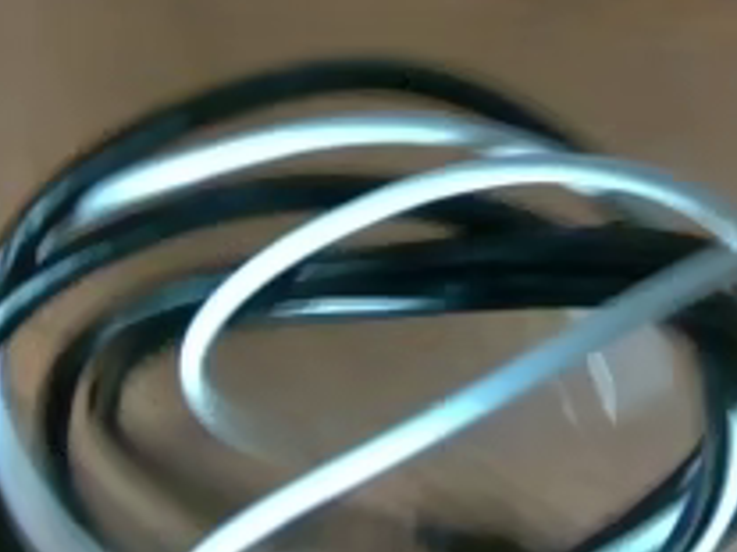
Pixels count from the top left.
quick q: the spot at (1, 40) farther from cam than the spot at (503, 503)?
yes
Give me the direct distance from the spot at (503, 503) to the spot at (404, 389). (in centimetres)
It comes to 5.5 cm.
What's the depth to the spot at (279, 432)? (in centimetres)
45.9 cm or so.
Which has more distance from the camera: the spot at (172, 432) or the spot at (404, 389)?
The spot at (172, 432) lies farther out.
How far off is the spot at (535, 550) from whoever took this picture? (in centimetres)
Approximately 34.9 cm.
